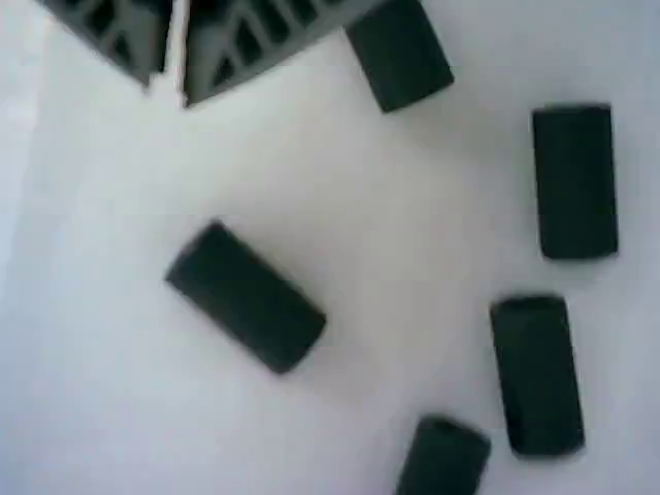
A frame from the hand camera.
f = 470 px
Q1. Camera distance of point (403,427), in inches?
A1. 9.3

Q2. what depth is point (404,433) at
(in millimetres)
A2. 235

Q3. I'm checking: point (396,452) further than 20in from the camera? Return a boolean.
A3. false

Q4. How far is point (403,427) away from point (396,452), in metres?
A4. 0.012

